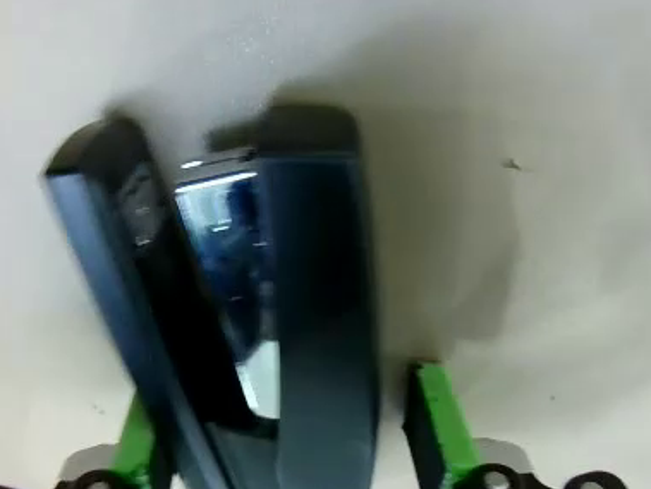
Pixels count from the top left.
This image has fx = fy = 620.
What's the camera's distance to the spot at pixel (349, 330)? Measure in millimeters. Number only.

110

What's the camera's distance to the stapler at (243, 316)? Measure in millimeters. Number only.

115

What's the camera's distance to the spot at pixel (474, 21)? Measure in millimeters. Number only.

112

